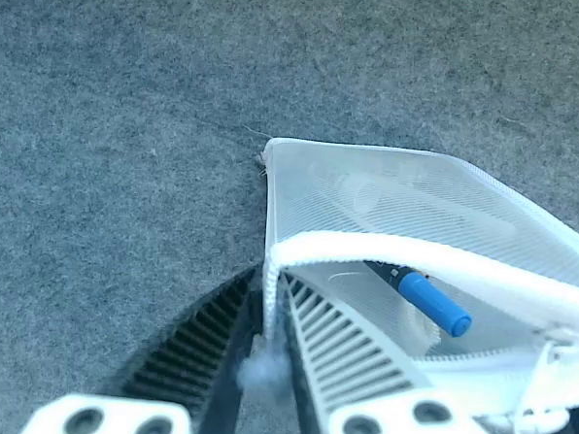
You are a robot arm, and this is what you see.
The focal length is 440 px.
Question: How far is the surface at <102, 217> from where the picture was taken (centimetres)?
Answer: Its depth is about 28.4 centimetres.

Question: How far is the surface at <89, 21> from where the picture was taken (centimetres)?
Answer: Its depth is about 27.6 centimetres.

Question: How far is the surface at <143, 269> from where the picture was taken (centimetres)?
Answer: Its depth is about 28.6 centimetres.

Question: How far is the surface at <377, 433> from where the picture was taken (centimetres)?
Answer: Its depth is about 7.4 centimetres.

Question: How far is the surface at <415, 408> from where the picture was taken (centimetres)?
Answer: Its depth is about 7.6 centimetres.

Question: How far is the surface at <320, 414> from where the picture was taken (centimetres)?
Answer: Its depth is about 8.0 centimetres.

